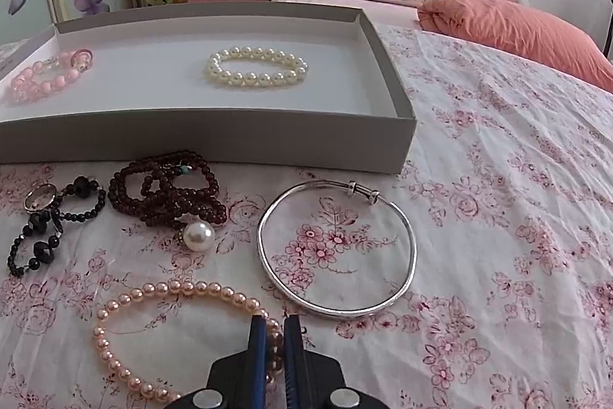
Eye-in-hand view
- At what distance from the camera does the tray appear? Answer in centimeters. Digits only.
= 23.1
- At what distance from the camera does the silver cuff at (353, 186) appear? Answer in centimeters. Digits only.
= 17.1
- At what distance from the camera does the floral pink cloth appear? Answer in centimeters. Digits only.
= 13.0
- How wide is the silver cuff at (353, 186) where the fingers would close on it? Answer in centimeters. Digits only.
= 6.9
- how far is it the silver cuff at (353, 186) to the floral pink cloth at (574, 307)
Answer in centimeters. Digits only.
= 12.8
